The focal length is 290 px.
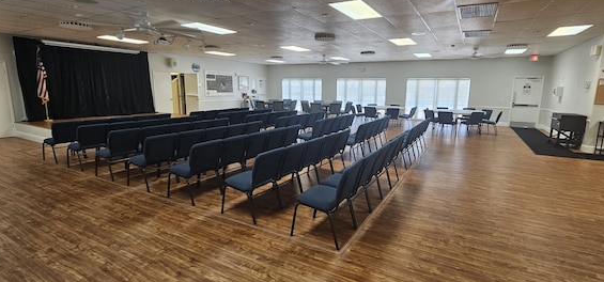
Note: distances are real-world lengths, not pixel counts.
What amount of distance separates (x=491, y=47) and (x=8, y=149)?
553 inches

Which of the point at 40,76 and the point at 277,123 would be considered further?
the point at 40,76

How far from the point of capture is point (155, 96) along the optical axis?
1294cm

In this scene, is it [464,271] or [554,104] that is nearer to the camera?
[464,271]

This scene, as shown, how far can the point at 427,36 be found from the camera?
7.62m

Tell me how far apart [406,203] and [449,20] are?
414 cm

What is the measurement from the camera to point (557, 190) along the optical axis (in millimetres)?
4359

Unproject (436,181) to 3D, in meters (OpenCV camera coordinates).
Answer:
(2.33, 0.69, 4.87)

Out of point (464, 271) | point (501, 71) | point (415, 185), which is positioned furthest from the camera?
point (501, 71)

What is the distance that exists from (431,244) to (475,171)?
3.31 metres

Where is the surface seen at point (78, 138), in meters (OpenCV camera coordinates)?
(-3.97, -0.05, 5.39)

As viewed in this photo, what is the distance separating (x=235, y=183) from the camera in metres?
3.44

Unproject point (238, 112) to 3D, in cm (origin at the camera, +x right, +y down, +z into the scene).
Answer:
(-191, -88, 899)

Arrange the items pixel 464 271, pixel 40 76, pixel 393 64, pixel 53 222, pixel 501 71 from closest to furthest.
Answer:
pixel 464 271
pixel 53 222
pixel 40 76
pixel 501 71
pixel 393 64

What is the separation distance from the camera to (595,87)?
6.88 meters

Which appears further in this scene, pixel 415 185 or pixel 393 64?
pixel 393 64

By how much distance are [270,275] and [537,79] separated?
558 inches

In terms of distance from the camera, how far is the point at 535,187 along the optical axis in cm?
452

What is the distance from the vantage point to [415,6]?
4.88 m

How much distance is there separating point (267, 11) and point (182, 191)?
11.7 ft

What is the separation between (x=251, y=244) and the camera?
2.94m

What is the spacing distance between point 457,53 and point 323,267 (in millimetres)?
11366

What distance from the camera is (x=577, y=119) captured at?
23.7ft
